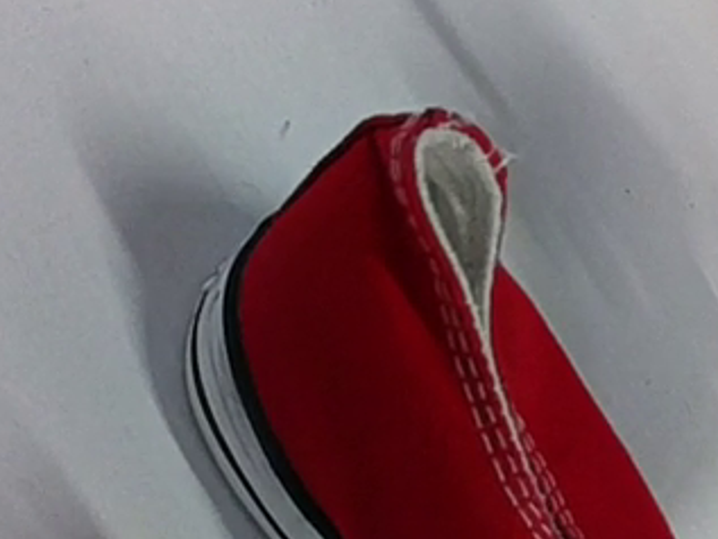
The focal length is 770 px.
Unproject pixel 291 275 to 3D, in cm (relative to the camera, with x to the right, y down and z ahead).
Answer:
(-1.1, 0.1, 12.5)

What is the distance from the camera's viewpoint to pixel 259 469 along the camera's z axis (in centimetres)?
13.3

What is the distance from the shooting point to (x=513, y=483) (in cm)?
10.6

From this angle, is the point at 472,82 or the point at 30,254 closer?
the point at 30,254

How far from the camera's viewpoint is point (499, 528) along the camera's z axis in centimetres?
10.6

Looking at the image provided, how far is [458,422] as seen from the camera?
4.30 inches

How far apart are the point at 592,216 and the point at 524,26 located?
77 millimetres

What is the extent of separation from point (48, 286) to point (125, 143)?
1.52 inches

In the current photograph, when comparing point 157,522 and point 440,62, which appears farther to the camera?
point 440,62

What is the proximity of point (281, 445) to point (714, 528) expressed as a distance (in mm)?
170

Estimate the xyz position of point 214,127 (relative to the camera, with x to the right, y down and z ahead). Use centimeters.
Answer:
(-3.5, -3.4, 18.1)

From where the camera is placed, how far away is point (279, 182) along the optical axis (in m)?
0.185

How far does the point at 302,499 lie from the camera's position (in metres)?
0.127

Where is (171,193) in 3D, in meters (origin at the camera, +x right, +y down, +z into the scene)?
(-0.042, -0.017, 0.168)

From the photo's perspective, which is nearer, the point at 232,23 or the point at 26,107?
the point at 26,107

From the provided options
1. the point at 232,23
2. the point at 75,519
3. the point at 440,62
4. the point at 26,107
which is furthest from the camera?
the point at 440,62

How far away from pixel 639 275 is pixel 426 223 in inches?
6.52

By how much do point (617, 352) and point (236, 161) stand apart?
129 millimetres

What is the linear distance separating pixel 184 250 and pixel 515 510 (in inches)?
3.66

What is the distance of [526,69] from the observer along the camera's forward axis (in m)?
0.258

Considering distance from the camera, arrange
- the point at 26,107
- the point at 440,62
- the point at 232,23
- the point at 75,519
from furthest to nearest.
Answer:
the point at 440,62, the point at 232,23, the point at 26,107, the point at 75,519

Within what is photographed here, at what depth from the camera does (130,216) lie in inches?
6.33

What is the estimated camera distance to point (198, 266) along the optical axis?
6.50 inches
